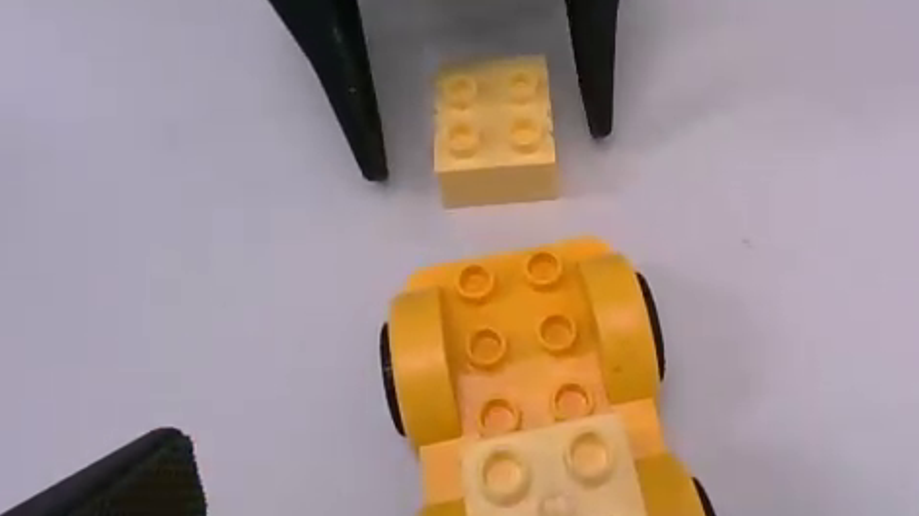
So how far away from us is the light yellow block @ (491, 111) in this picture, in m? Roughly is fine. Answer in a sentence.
Looking through the camera, the light yellow block @ (491, 111) is about 0.21 m away.

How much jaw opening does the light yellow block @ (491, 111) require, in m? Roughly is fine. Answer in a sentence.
The width across the light yellow block @ (491, 111) works out to 0.03 m.

